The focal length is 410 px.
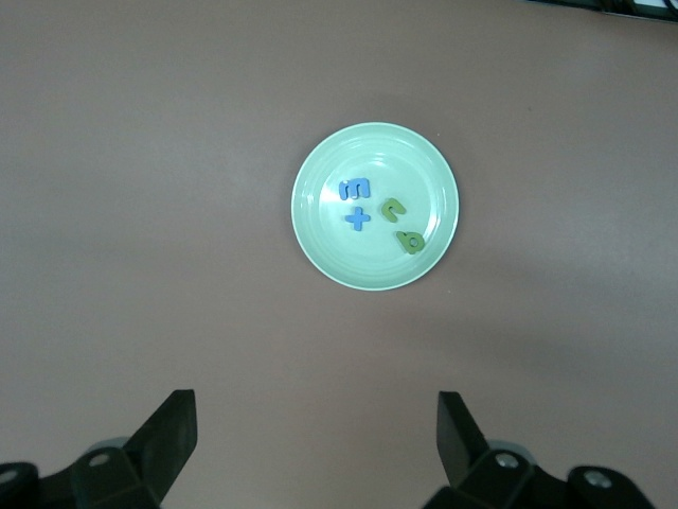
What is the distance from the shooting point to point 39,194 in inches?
22.05

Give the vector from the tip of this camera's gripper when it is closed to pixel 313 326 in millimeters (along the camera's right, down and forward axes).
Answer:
(-28, 26, 375)

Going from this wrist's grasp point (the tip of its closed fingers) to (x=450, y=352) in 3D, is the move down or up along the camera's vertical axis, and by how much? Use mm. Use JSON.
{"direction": "down", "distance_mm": 57}

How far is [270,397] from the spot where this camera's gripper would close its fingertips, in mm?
419

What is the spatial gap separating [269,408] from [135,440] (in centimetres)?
46.7

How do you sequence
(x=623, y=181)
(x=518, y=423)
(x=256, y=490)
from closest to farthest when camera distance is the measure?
(x=623, y=181)
(x=518, y=423)
(x=256, y=490)

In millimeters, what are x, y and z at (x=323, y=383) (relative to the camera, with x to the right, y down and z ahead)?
(-25, 165, 546)

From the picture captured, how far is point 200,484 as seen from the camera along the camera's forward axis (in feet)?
1.897

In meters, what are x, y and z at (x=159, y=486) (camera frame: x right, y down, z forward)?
(-0.055, 0.069, 0.123)

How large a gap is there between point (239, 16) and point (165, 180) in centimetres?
22.9

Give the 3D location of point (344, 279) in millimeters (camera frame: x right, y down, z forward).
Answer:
(3, 25, 508)

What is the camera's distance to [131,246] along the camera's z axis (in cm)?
55.4

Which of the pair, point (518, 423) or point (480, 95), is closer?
point (480, 95)

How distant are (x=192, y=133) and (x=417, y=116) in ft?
0.948

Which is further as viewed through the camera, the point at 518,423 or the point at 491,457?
the point at 518,423

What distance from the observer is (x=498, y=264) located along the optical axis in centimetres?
50.8

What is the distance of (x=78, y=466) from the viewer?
0.102 m

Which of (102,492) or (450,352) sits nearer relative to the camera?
(102,492)

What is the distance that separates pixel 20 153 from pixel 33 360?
29.1cm

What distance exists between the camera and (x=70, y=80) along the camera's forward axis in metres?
0.540

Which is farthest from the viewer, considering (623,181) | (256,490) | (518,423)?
(256,490)

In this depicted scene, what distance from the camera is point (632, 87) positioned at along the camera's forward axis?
1.551 feet

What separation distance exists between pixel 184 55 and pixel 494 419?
61.4cm

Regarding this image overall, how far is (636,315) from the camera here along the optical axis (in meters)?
0.498

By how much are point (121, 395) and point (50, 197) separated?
0.291m

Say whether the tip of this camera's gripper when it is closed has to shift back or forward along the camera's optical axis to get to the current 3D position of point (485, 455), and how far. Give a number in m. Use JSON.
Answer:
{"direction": "back", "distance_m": 0.057}

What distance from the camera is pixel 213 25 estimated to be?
51.6cm
